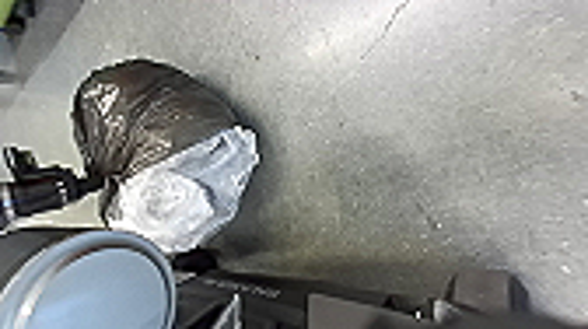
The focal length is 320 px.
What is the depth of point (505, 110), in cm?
37.5
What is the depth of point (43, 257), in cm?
22.0
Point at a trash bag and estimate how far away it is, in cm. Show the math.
Position in the image: (166, 145)
Endpoints: (74, 115), (239, 191)
Size in pixels = √((239 − 74)² + (191 − 115)²) = 182 px
Physical size ≈ 28.6 cm
Distance = focal length × physical size / size in pixels = 320 × 28.6 / 182 = 50.3 cm
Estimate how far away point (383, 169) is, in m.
0.470
